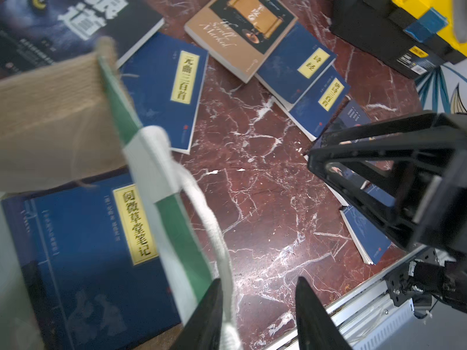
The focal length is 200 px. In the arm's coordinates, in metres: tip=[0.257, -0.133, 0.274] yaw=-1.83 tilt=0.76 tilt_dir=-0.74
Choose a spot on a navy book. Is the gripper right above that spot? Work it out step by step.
Navy book: at (100, 242)
Spot straight below the gripper: (197, 234)
Error right in the image ~ -0.119 m
Error up in the image ~ 0.000 m
Image right, in the arm's axes = (cos(yaw), sin(yaw)) = (cos(-1.83), sin(-1.83)) = (-0.256, -0.967)
Image up, in the arm's axes = (-sin(yaw), cos(yaw)) = (0.967, -0.256)
Move = error right * image right + error up * image up = -0.119 * (-0.256, -0.967) + 0.000 * (0.967, -0.256) = (0.030, 0.115) m
Target = tip + move = (0.257, -0.133) + (0.030, 0.115) = (0.287, -0.018) m
Distance to move = sqrt(0.030**2 + 0.115**2) = 0.119 m
Lined up (within 0.02 m)? 0.119 >= 0.02, so no
